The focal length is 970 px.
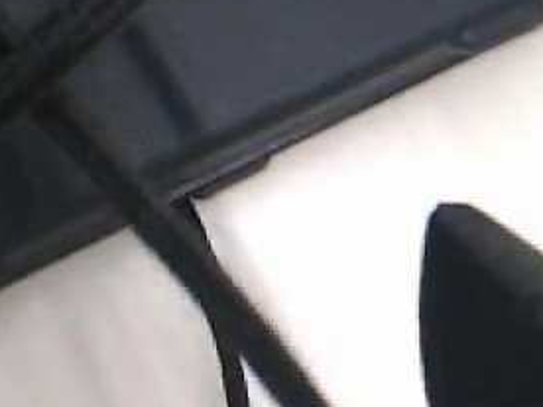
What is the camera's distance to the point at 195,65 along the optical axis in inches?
10.93

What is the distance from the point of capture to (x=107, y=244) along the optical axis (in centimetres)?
32.6

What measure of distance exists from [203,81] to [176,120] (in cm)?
1.4

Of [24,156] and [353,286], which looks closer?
[24,156]

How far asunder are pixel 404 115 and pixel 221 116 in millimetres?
86

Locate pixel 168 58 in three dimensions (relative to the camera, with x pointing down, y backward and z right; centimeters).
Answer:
(-4.2, -27.7, -2.9)

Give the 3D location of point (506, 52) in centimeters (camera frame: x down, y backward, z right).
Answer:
(-5.3, -34.4, 8.1)

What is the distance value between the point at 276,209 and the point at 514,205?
0.257 ft

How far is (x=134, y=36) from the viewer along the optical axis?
0.277 m

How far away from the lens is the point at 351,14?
0.929 feet

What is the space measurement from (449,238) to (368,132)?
22.9 centimetres

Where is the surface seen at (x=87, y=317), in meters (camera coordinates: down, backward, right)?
(0.038, -0.324, -0.061)

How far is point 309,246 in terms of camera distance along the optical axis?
33.2 cm

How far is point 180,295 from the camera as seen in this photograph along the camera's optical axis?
0.327 m

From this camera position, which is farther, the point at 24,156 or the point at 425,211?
the point at 425,211

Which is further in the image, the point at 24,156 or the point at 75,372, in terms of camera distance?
the point at 75,372

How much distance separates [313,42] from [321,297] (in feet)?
0.299

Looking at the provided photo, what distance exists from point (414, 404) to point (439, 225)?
0.224m

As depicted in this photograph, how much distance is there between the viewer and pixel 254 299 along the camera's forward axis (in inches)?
12.94

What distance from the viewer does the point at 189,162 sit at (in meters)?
0.278

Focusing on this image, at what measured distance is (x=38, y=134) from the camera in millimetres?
272
